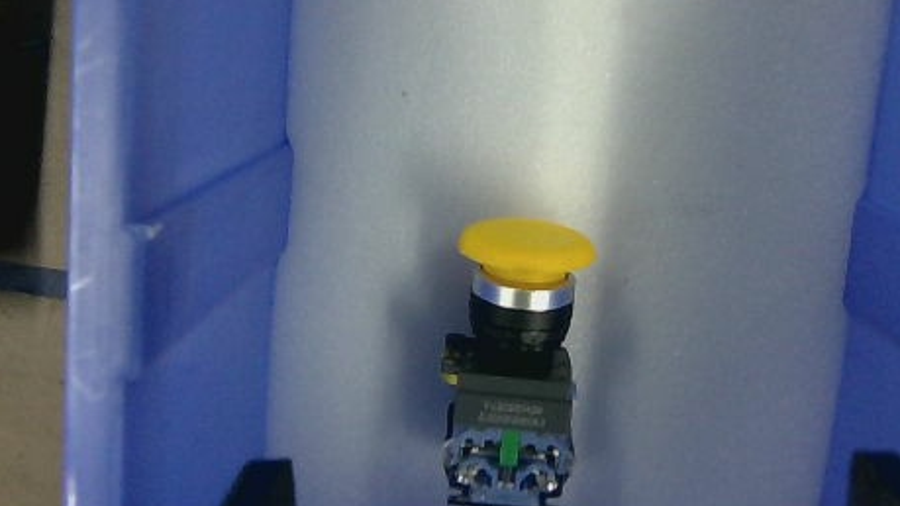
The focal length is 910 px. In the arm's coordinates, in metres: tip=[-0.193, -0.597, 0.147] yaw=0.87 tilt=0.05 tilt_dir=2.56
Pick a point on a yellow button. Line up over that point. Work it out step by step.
Yellow button: at (520, 252)
Going straight down, the gripper lands at: (546, 341)
Error right in the picture ≈ -0.007 m
Error up in the picture ≈ 0.024 m
Picture right, in the arm's axes = (cos(yaw), sin(yaw)) = (cos(0.87), sin(0.87)) = (0.645, 0.764)
Picture up, in the arm's axes = (-sin(yaw), cos(yaw)) = (-0.764, 0.645)
Move = error right · picture right + error up · picture up = -0.007 · (0.645, 0.764) + 0.024 · (-0.764, 0.645) = (-0.023, 0.010) m
New position = tip + move = (-0.193, -0.597) + (-0.023, 0.010) = (-0.216, -0.587) m
Distance to move = √((-0.023)² + 0.010²) = 0.025 m
Lined up to begin with (within 0.02 m)? 0.025 ≥ 0.02, so no
